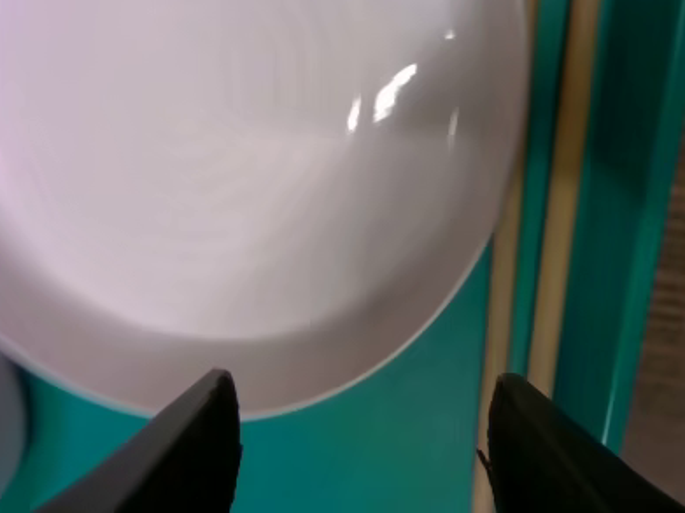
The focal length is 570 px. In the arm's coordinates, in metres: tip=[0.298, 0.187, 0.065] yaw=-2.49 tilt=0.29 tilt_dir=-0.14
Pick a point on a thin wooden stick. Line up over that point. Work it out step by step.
Thin wooden stick: pixel (573, 102)
Going straight down, the gripper lands at: (404, 290)
Offset right in the image ≈ 0.038 m
Offset up in the image ≈ 0.046 m
Image right, in the arm's axes = (cos(yaw), sin(yaw)) = (cos(-2.49), sin(-2.49)) = (-0.795, -0.606)
Image up, in the arm's axes = (-sin(yaw), cos(yaw)) = (0.606, -0.795)
Move = offset right × image right + offset up × image up = 0.038 × (-0.795, -0.606) + 0.046 × (0.606, -0.795) = (-0.002, -0.060) m
New position = tip + move = (0.298, 0.187) + (-0.002, -0.060) = (0.296, 0.127) m
Length of the move = √((-0.002)² + (-0.060)²) = 0.060 m
Already lined up (within 0.02 m)? 0.060 ≥ 0.02, so no
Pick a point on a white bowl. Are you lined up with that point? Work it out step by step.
White bowl: pixel (184, 76)
Going straight down, the gripper lands at: (404, 290)
Offset right in the image ≈ -0.063 m
Offset up in the image ≈ 0.053 m
Image right, in the arm's axes = (cos(yaw), sin(yaw)) = (cos(-2.49), sin(-2.49)) = (-0.795, -0.606)
Image up, in the arm's axes = (-sin(yaw), cos(yaw)) = (0.606, -0.795)
Move = offset right × image right + offset up × image up = -0.063 × (-0.795, -0.606) + 0.053 × (0.606, -0.795) = (0.082, -0.004) m
New position = tip + move = (0.298, 0.187) + (0.082, -0.004) = (0.380, 0.183) m
Length of the move = √(0.082² + (-0.004)²) = 0.082 m
Lined up (within 0.02 m)? 0.082 ≥ 0.02, so no
